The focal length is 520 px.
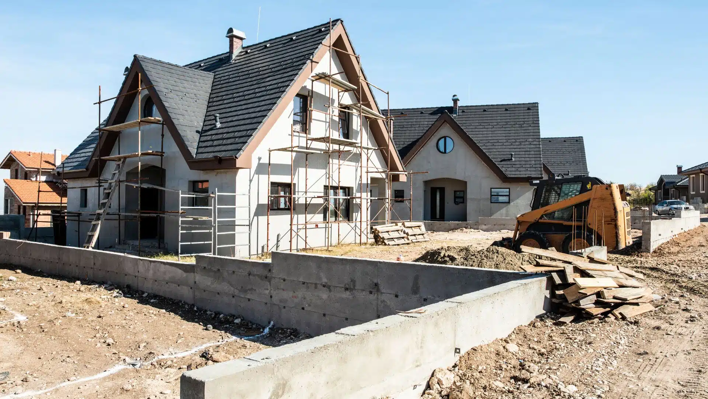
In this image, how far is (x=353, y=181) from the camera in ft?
64.3

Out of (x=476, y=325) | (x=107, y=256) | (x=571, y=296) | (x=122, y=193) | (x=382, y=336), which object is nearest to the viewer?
(x=382, y=336)

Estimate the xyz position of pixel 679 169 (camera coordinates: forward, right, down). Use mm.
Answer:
(48156, 30208, -2756)

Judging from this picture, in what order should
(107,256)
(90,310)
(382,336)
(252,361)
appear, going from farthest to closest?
(107,256)
(90,310)
(382,336)
(252,361)

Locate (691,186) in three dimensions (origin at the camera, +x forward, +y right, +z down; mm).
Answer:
(41781, 27219, -1084)

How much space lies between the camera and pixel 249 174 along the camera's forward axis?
1541 cm

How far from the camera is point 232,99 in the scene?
17625 mm

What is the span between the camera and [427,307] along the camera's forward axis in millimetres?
5957

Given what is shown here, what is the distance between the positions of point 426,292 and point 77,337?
20.9 feet

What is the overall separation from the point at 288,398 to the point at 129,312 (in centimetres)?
839

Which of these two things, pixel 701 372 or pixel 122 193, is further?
pixel 122 193

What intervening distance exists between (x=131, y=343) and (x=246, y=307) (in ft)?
9.22

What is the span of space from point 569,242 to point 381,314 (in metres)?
6.69

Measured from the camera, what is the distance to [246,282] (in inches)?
459

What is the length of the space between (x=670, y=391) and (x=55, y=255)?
52.0ft

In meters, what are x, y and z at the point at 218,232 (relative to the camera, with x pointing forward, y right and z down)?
(15.33, -3.99, 0.96)

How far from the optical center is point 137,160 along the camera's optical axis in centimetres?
1791

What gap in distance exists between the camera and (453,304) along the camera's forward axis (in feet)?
19.4

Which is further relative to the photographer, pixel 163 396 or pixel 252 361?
pixel 163 396

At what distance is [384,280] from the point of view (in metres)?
9.72

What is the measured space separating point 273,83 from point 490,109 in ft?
61.0

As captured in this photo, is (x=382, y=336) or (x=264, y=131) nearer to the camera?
(x=382, y=336)

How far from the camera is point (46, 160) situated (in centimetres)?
3800
